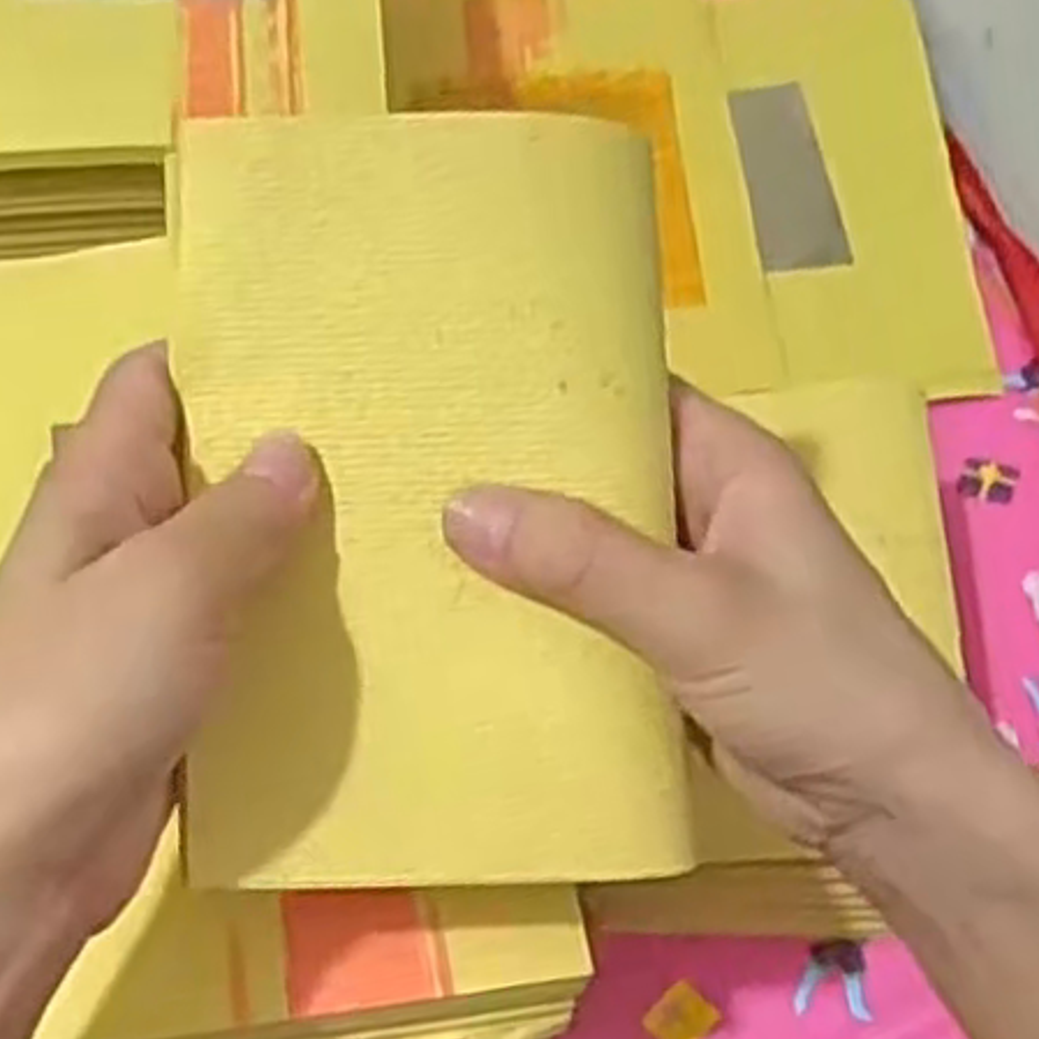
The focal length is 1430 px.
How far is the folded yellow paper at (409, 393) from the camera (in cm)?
30.3
